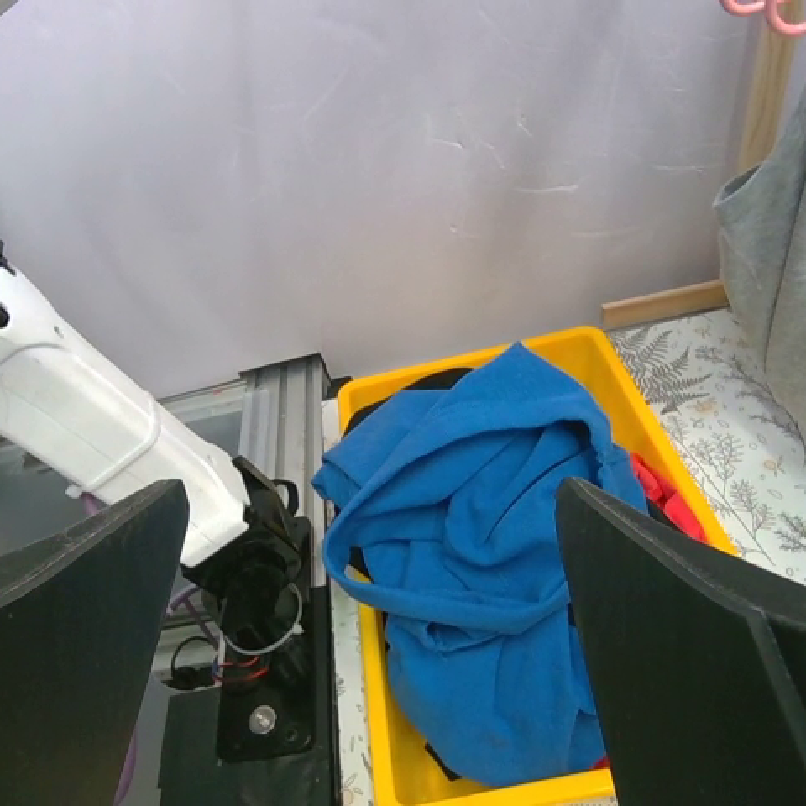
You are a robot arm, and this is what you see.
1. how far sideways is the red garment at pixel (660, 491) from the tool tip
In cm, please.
19.9 cm right
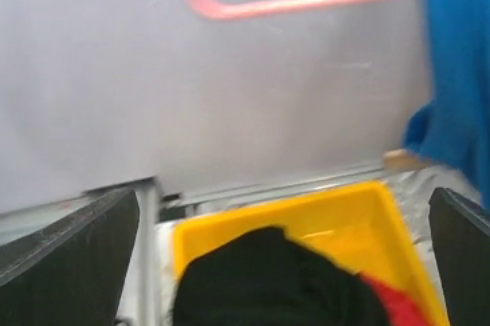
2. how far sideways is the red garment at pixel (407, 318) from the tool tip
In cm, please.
11.6 cm right
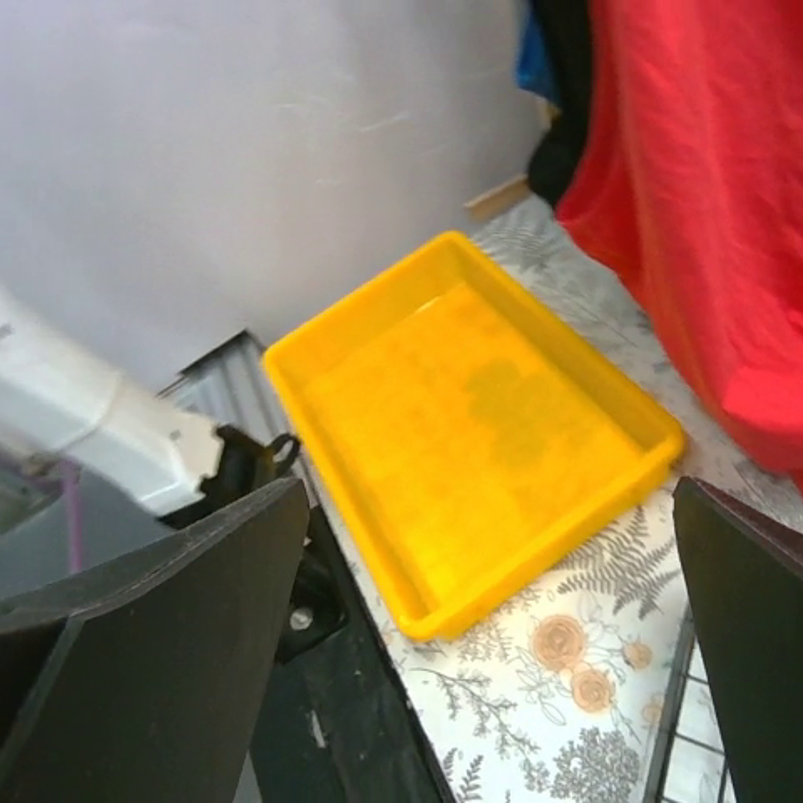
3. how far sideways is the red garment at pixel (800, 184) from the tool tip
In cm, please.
17.6 cm right
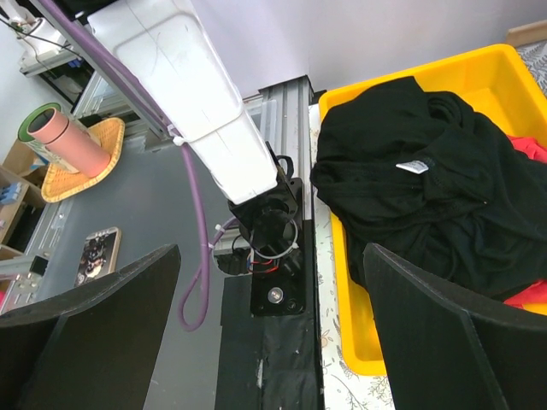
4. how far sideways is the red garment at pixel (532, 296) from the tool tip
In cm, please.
23.5 cm right
